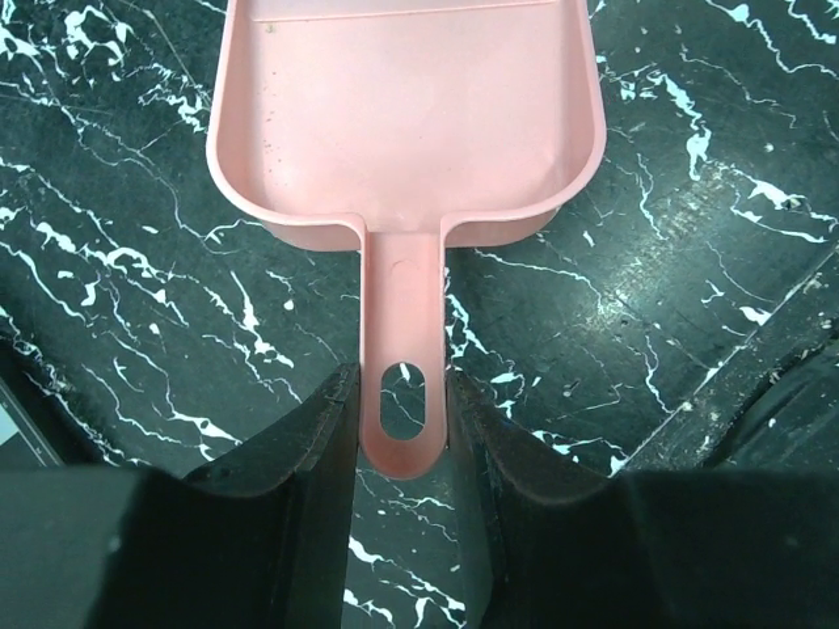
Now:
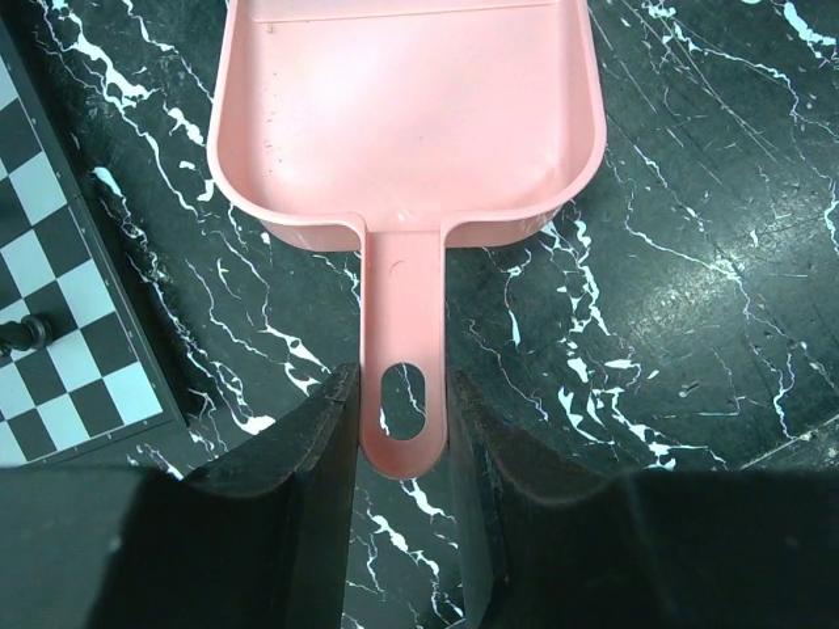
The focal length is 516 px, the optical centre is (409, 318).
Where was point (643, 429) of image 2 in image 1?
[541, 434]
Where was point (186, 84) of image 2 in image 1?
[49, 200]
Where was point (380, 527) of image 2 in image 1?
hidden
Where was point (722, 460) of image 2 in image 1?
[618, 447]
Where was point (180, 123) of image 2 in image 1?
[51, 237]
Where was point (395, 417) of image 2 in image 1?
hidden
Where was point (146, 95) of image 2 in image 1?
[12, 216]
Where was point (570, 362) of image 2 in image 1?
hidden
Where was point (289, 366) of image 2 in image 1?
[204, 448]
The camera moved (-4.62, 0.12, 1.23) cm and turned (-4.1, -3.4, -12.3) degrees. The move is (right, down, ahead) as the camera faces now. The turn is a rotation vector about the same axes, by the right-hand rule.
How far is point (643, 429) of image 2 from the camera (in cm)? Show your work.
Same point in image 1: (541, 434)
Lens distortion: small
Corrected for the turn = (541, 434) rotated by (4.1, 3.4, 12.3) degrees = (548, 426)
Parallax in x = 548 − 643 = -95 px
Pixels from centre = 548 − 409 = 139 px
Depth = (focal length × move right − pixels from centre × move ahead) ÷ parallax = (516 × (-4.62) − 139 × 1.23) ÷ (-95) = (-2383.92 − 170.97) ÷ (-95) = -2554.89 ÷ (-95) = 26.9 cm
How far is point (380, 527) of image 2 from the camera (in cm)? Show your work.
Same point in image 1: hidden, so can't triangulate
Depth ≈ 32.2 cm
